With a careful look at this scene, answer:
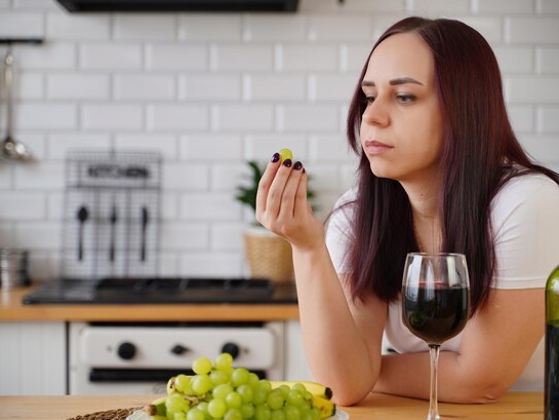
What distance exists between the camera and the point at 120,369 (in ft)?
8.23

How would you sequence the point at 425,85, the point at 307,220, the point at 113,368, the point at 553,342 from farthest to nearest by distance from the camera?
the point at 113,368, the point at 425,85, the point at 307,220, the point at 553,342

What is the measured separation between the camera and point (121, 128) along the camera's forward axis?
3058mm

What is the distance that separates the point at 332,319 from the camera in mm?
1419

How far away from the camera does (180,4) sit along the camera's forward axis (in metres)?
2.92

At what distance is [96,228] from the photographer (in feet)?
10.1

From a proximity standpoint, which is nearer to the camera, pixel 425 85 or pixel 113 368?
pixel 425 85

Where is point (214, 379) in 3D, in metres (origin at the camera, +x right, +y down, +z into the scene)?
(-0.08, 0.21, 1.00)

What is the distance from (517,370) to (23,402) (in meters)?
0.84

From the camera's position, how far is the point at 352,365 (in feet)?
4.59

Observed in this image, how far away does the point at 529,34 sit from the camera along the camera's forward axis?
3070 mm

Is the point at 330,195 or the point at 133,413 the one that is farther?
the point at 330,195

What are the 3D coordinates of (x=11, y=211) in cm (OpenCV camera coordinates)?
(-101, 0, 306)

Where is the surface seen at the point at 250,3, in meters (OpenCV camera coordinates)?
(-0.10, -0.73, 2.89)

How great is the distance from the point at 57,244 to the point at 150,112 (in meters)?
0.61

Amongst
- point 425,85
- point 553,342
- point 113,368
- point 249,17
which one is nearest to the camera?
point 553,342

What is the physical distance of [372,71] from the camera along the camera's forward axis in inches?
61.4

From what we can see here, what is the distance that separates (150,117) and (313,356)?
5.88 feet

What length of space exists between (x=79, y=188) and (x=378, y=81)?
1.81 meters

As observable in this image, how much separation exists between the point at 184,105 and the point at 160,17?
13.2 inches

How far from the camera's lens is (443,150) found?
1557 millimetres

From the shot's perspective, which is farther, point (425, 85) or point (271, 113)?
point (271, 113)

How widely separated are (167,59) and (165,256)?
0.74 metres
